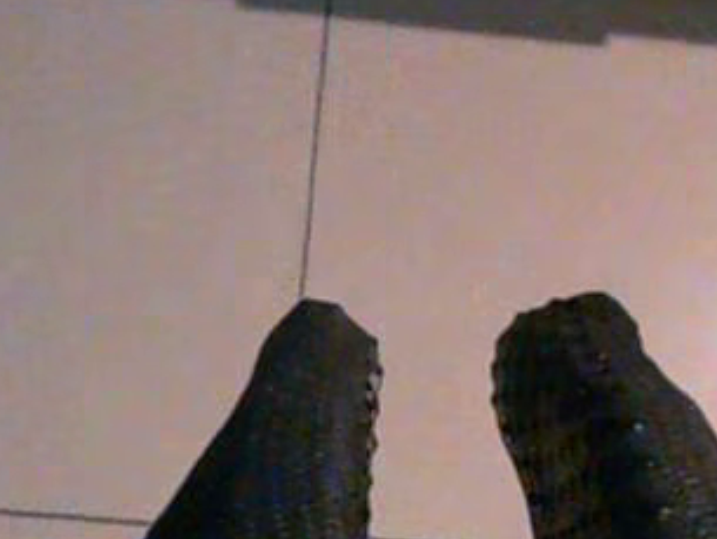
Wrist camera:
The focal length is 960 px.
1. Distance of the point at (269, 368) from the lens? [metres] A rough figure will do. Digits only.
0.09
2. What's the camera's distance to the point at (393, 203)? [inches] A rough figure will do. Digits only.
27
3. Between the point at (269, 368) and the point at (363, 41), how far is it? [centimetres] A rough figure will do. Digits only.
65
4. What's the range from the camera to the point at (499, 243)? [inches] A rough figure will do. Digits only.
27
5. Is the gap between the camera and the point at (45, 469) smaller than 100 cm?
Yes
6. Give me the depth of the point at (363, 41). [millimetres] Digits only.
706
